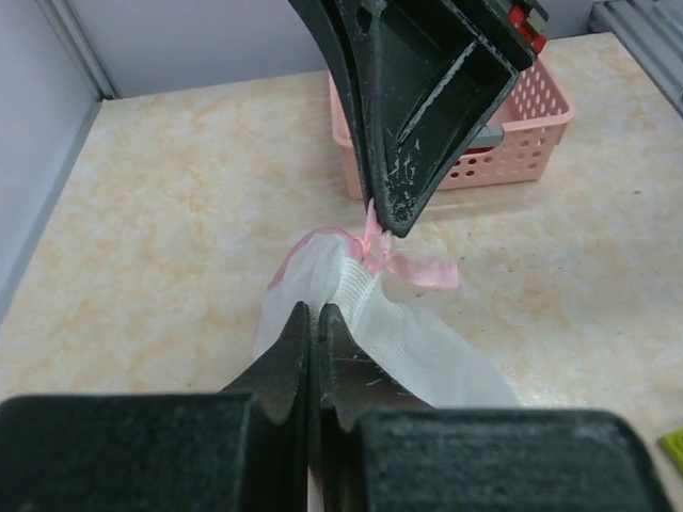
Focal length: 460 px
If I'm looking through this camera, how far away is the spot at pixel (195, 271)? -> 44.3 cm.
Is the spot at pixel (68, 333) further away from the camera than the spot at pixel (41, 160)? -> No.
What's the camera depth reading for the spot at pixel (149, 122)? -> 60.9 cm.
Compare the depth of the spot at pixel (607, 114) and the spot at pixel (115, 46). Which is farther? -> The spot at pixel (115, 46).
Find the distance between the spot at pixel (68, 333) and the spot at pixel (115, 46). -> 45.7 cm.
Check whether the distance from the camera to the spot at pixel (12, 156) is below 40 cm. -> No.
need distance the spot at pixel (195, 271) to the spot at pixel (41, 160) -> 28.9 cm.
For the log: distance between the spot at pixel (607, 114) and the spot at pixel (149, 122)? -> 56.0 cm.
